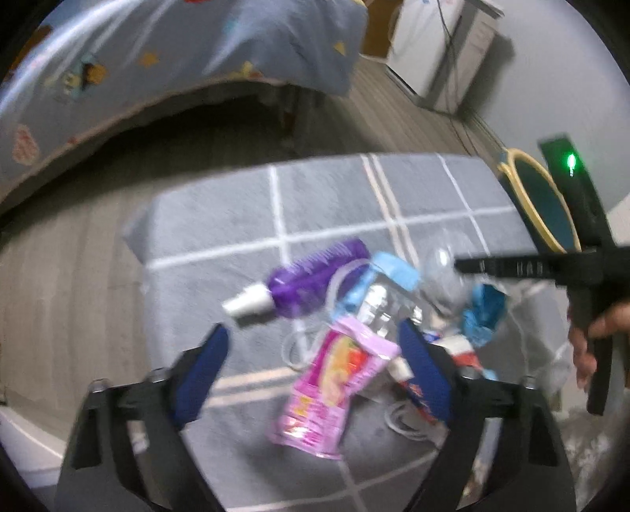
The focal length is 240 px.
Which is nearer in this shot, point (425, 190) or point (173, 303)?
point (173, 303)

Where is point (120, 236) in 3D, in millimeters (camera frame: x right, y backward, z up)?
(-476, -447, 57)

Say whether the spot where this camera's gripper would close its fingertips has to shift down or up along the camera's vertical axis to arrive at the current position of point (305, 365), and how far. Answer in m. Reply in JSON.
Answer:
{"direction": "down", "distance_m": 0.052}

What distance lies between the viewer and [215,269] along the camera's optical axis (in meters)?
0.212

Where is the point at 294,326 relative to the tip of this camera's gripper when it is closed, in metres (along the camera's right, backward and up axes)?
(-0.018, -0.070, -0.021)

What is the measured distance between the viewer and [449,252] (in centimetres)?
20.5

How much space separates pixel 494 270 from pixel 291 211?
195 mm

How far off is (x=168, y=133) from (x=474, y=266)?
2.797 ft

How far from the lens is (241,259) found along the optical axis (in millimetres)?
219

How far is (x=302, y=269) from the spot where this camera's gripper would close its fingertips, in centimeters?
6.9

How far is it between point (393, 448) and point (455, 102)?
121.9 centimetres

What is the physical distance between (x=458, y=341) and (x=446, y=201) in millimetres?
184

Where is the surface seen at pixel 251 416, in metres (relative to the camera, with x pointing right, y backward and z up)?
(-0.053, -0.163, -0.127)

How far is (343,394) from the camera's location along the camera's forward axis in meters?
0.146

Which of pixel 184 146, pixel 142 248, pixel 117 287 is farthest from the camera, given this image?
pixel 184 146

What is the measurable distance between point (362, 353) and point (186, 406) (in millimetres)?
114

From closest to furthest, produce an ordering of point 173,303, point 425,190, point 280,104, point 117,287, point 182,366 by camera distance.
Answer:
point 182,366 < point 173,303 < point 425,190 < point 117,287 < point 280,104

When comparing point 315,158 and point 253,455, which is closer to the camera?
point 253,455

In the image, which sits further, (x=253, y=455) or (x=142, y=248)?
(x=142, y=248)

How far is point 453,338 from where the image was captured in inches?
7.41

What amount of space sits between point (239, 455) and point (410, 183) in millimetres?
347

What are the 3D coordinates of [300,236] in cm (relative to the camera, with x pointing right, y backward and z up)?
(-1.5, -23.6, 2.3)

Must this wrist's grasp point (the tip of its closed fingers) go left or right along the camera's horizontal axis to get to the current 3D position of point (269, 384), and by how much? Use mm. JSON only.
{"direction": "left", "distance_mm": 38}

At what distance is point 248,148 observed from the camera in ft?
1.938

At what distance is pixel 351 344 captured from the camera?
6.09 inches

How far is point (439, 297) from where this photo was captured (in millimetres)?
202

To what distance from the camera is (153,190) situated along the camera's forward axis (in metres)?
0.507
